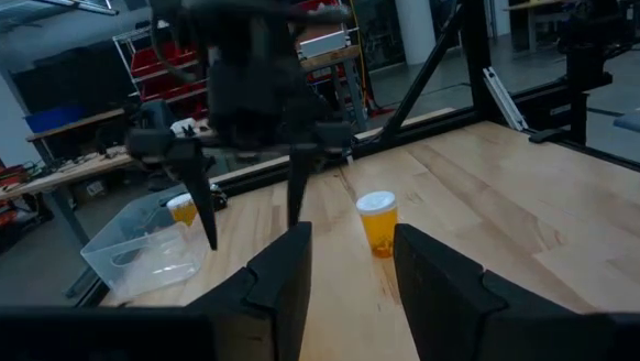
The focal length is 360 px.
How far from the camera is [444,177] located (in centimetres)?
57.2

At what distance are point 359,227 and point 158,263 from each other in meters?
0.282

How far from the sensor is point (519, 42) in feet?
15.519

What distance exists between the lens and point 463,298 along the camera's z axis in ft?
0.206

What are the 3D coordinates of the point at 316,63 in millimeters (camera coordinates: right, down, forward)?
(-24, -749, 2276)

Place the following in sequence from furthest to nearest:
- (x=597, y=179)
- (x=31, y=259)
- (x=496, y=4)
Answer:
1. (x=496, y=4)
2. (x=31, y=259)
3. (x=597, y=179)

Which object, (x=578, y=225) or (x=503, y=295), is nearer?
(x=503, y=295)

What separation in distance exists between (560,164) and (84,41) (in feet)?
17.352

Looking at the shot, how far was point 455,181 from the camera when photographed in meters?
0.550

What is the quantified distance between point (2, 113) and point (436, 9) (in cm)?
572.9

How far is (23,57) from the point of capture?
14.245 feet

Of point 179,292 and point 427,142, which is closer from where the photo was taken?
point 179,292

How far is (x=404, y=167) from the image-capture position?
65.3cm

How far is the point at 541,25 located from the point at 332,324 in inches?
206.61

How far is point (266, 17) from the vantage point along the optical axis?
25.4 cm

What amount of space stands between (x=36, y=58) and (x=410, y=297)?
18.697ft

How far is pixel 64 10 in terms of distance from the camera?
13.993 feet

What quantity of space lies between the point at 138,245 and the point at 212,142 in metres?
0.275

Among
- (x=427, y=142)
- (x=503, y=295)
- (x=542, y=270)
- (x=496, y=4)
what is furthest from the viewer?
(x=496, y=4)

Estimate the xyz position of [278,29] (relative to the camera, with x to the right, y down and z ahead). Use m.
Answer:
(-0.030, -0.111, 0.261)

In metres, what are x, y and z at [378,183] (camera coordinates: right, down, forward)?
(0.103, 0.005, 0.620)

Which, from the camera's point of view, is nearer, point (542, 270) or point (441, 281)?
point (441, 281)

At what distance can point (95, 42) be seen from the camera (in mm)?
4364
